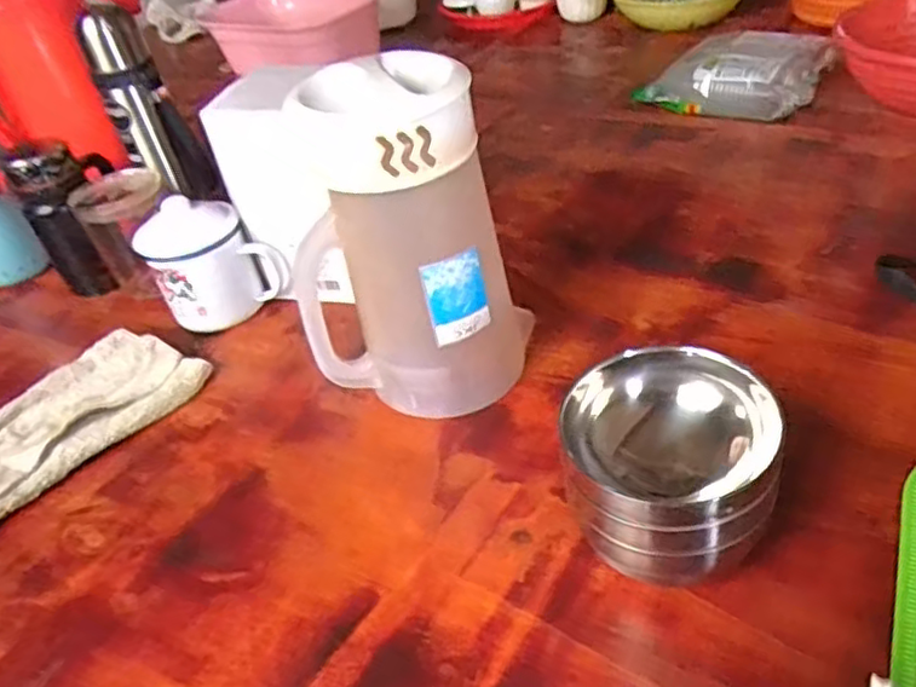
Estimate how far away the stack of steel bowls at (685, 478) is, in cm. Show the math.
Endpoints: (672, 346), (672, 584)
Real span ≈ 14.4 cm
Span in the image = 584 - 346 = 238 px
Focal length ≈ 760 px
Distance from the camera = focal length × real span / span in the image = 760 × 14.4 / 238 = 46.0 cm
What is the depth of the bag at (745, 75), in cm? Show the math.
Endpoints: (635, 89), (811, 103)
Real span ≈ 24.1 cm
Span in the image = √((811 - 635)² + (103 - 89)²) = 177 px
Distance from the camera = focal length × real span / span in the image = 760 × 24.1 / 177 = 103.5 cm
